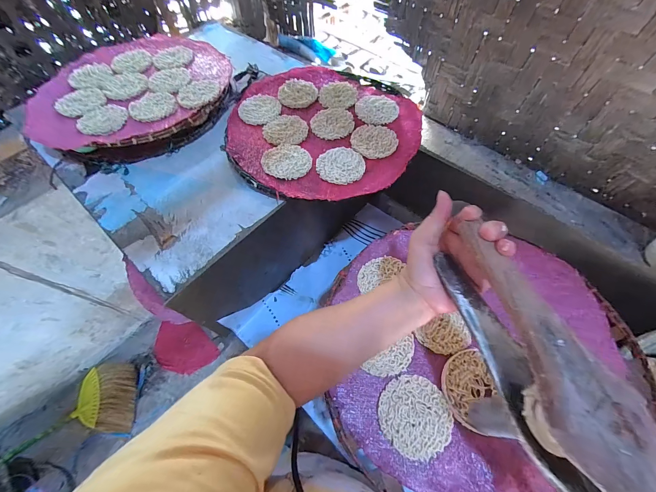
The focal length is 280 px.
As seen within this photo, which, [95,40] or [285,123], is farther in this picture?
[95,40]

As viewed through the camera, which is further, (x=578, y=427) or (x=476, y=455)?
(x=476, y=455)

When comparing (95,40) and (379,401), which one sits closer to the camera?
(379,401)

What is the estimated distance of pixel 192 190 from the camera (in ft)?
1.456

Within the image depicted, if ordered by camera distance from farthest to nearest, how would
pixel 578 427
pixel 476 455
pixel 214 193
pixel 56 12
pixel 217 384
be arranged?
pixel 56 12, pixel 214 193, pixel 476 455, pixel 217 384, pixel 578 427

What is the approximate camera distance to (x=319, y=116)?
0.519m

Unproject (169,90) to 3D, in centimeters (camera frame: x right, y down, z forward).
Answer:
(-29.4, -28.9, 51.3)

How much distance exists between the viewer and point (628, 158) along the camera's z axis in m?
0.523

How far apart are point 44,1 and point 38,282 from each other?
74.5cm

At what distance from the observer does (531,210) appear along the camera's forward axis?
1.633ft

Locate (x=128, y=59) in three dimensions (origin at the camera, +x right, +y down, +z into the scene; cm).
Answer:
(-41.3, -38.6, 57.0)

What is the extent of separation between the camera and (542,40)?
491 mm

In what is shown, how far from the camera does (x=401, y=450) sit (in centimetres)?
29.6

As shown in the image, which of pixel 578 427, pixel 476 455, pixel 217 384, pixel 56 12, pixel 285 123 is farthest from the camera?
pixel 56 12

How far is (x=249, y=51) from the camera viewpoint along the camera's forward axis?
2.144ft

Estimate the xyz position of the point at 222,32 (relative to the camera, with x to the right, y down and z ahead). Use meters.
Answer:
(-0.272, -0.549, 0.709)

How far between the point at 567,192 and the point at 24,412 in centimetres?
199.9

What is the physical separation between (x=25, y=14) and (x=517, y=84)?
1066 millimetres

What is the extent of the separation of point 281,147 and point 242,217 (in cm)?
14.4

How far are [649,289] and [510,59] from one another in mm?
475

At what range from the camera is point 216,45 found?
2.193 feet

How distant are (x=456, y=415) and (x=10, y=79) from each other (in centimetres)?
107.6

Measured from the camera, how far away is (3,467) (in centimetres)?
101.6
